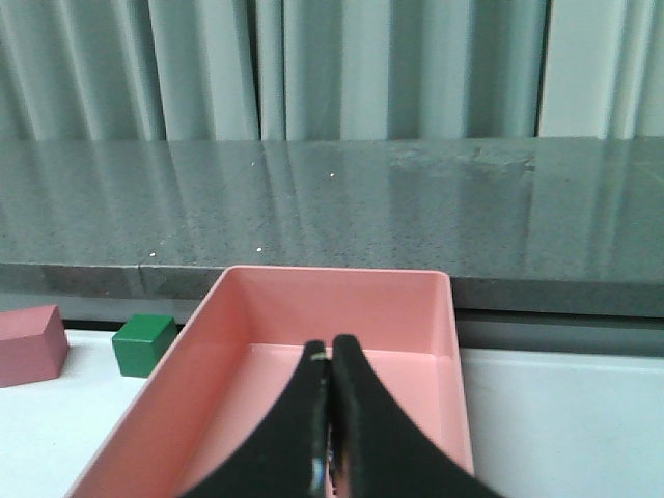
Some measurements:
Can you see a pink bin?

Yes.

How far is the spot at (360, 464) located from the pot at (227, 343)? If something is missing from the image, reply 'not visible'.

not visible

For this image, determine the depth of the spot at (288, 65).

Approximately 110.3 centimeters.

